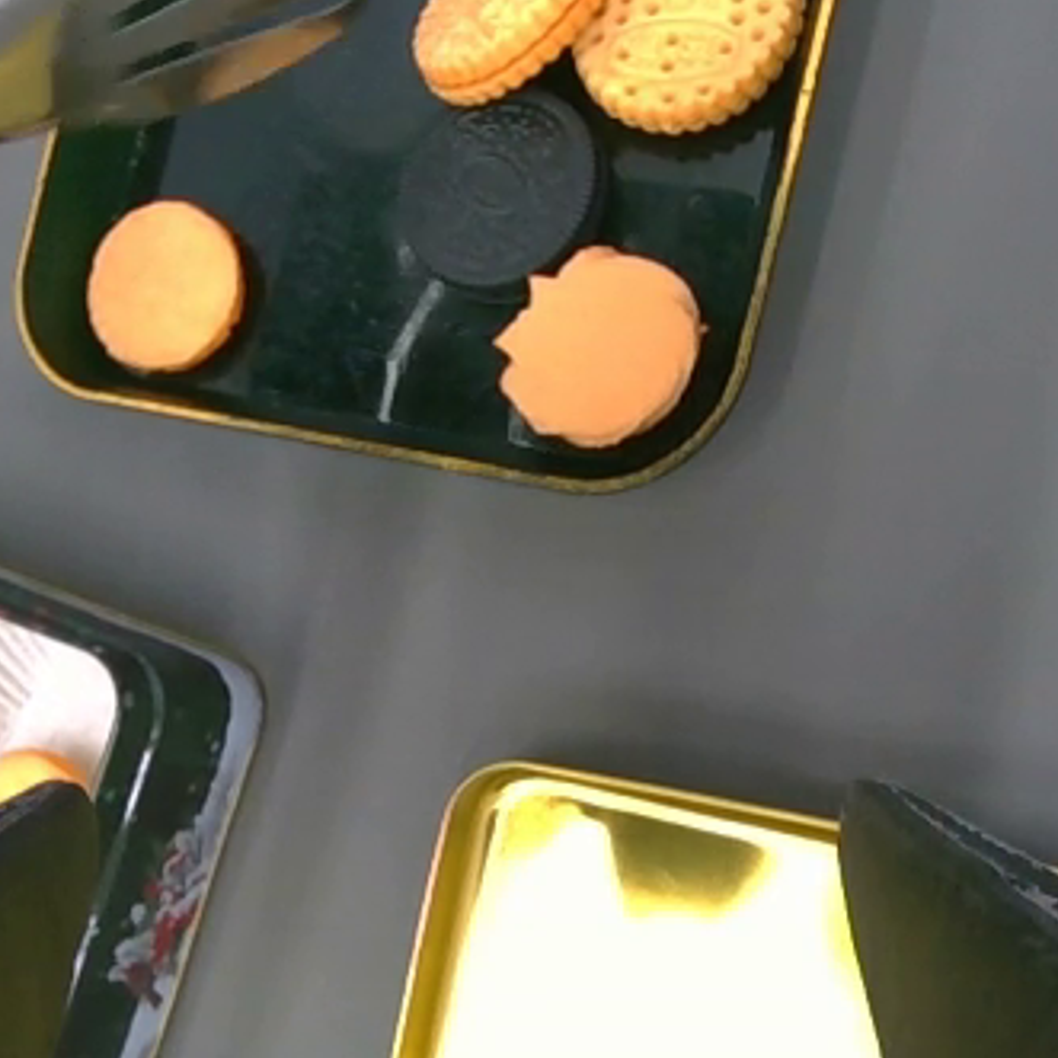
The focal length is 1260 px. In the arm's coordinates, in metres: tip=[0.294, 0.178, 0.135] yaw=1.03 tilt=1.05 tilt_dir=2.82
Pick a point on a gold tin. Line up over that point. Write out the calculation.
Gold tin: pixel (634, 947)
Going straight down, the gripper lands at: (671, 810)
Error right in the image ≈ -0.010 m
Error up in the image ≈ -0.030 m
Image right, in the arm's axes = (cos(yaw), sin(yaw)) = (cos(1.03), sin(1.03)) = (0.515, 0.857)
Image up, in the arm's axes = (-sin(yaw), cos(yaw)) = (-0.857, 0.515)
Move = error right · image right + error up · image up = -0.010 · (0.515, 0.857) + (-0.030) · (-0.857, 0.515) = (0.021, -0.024) m
Goal = tip + move = (0.294, 0.178) + (0.021, -0.024) = (0.315, 0.154) m
Length of the move = √(0.021² + (-0.024)²) = 0.032 m
Lined up to begin with (within 0.02 m)? 0.032 ≥ 0.02, so no
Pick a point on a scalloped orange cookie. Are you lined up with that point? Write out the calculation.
Scalloped orange cookie: pixel (698, 30)
Going straight down, the gripper lands at: (671, 810)
Error right in the image ≈ 0.013 m
Error up in the image ≈ 0.159 m
Image right, in the arm's axes = (cos(yaw), sin(yaw)) = (cos(1.03), sin(1.03)) = (0.515, 0.857)
Image up, in the arm's axes = (-sin(yaw), cos(yaw)) = (-0.857, 0.515)
Move = error right · image right + error up · image up = 0.013 · (0.515, 0.857) + 0.159 · (-0.857, 0.515) = (-0.130, 0.093) m
Goal = tip + move = (0.294, 0.178) + (-0.130, 0.093) = (0.164, 0.271) m
Length of the move = √((-0.130)² + 0.093²) = 0.160 m
Lined up (within 0.02 m)? 0.160 ≥ 0.02, so no
